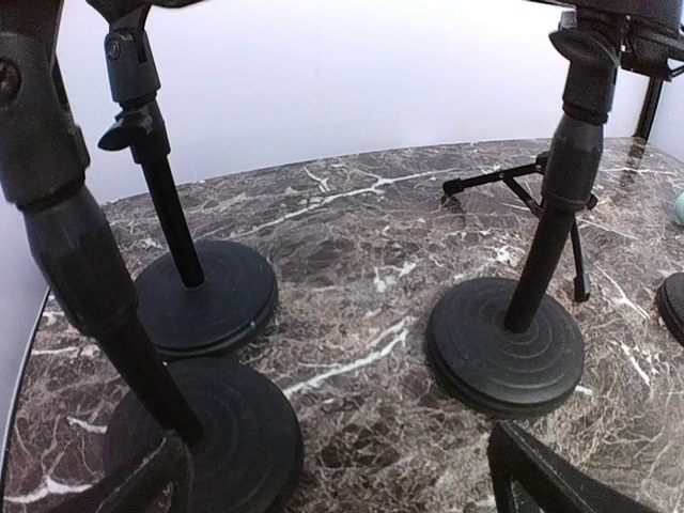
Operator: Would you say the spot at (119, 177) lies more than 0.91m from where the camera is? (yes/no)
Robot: No.
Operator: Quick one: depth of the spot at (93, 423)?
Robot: 0.173m.
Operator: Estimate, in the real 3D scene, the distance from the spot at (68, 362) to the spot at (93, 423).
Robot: 0.060m.
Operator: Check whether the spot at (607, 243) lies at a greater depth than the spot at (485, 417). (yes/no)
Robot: Yes.
